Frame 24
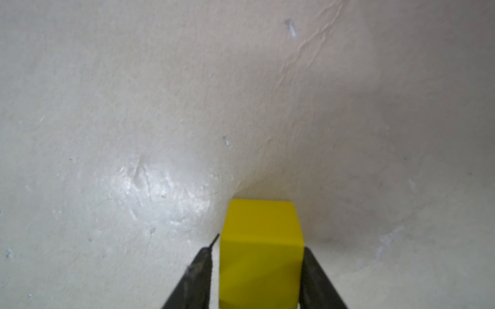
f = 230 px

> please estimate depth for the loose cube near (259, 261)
8.5 cm
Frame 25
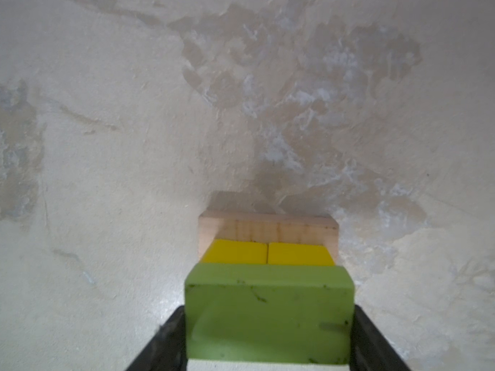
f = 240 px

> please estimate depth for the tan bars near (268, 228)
12.9 cm
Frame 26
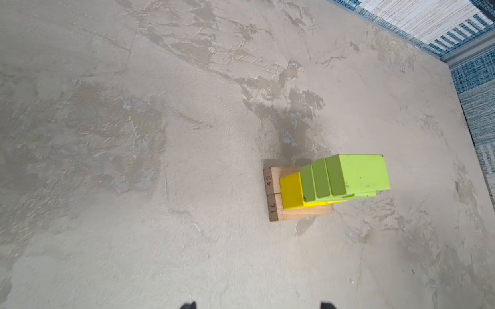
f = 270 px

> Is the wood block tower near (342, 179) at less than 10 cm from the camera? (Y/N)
N
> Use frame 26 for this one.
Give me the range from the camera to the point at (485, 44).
60.0 cm
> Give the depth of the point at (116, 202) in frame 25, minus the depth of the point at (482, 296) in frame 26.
-28.4 cm
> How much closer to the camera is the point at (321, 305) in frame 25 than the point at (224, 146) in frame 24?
2.2 cm
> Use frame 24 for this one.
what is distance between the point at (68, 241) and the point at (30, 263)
2.6 cm
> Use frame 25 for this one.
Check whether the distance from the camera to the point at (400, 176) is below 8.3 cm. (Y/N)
N
